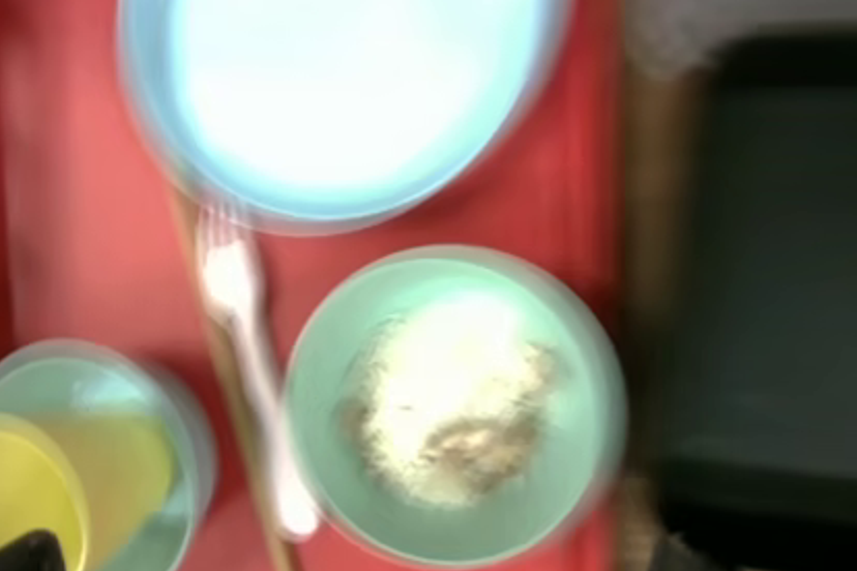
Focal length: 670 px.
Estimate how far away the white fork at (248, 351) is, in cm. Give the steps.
Real span ≈ 16.4 cm
Endpoints: (212, 199), (294, 541)
Apparent span = sqrt((294 - 212)^2 + (541 - 199)^2) = 352 px
Distance from the camera = focal length * real span / apparent span = 670 * 16.4 / 352 = 31.2 cm
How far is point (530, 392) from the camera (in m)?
0.270
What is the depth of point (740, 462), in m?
0.267
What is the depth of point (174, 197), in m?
0.319
